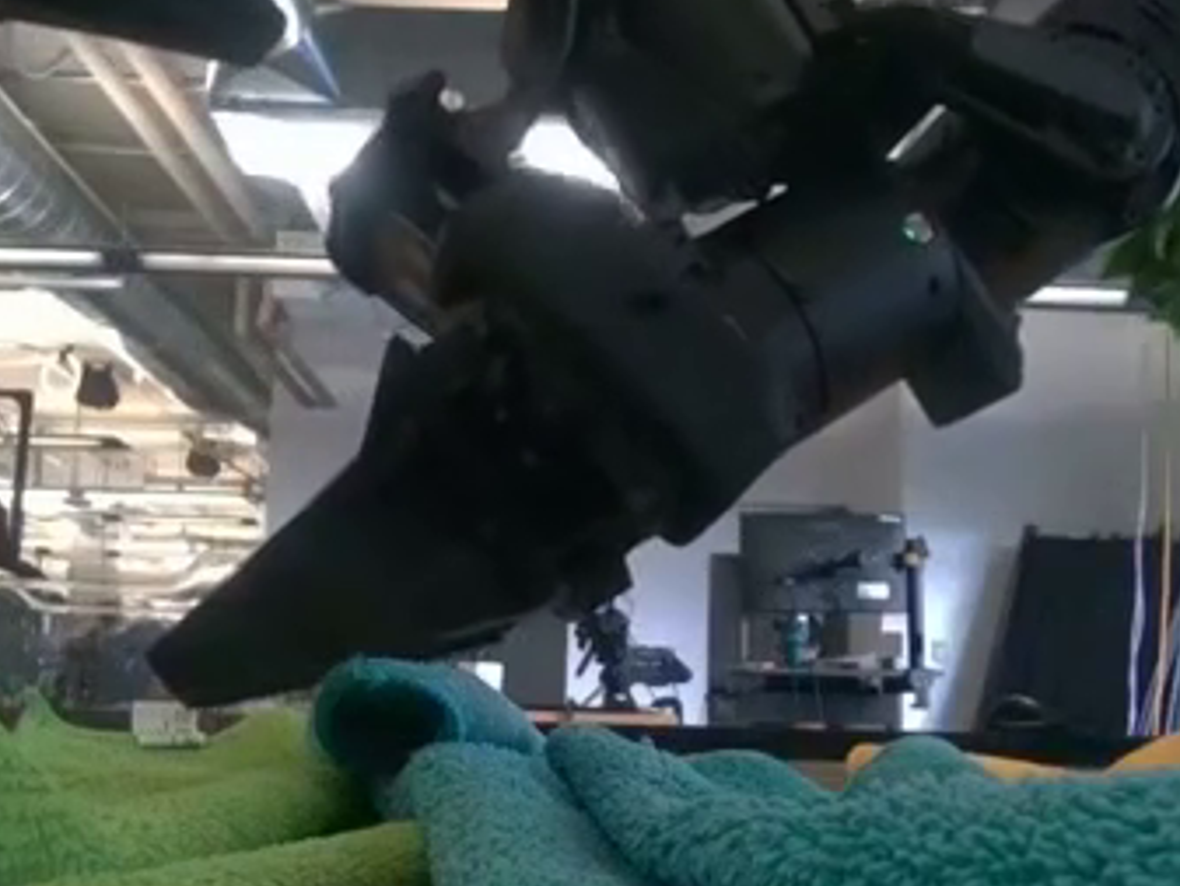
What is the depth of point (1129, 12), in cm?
28.4
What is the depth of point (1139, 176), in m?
0.273
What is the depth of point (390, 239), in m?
0.260
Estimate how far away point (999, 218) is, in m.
0.286
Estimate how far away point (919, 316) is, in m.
0.276
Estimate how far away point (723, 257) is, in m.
0.264
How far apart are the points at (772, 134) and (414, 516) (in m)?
0.132
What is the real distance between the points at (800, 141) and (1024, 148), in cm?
5.3
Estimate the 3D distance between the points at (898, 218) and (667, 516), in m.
0.138
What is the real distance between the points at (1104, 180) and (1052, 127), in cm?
1.8
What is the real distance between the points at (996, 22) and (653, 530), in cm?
16.9
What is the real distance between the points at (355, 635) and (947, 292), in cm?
16.5
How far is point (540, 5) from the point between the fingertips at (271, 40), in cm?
11.6
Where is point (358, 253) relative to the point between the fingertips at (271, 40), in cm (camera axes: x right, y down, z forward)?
4.3, 8.8, -7.7
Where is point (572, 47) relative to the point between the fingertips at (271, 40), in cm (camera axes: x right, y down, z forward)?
9.4, 3.7, -7.4
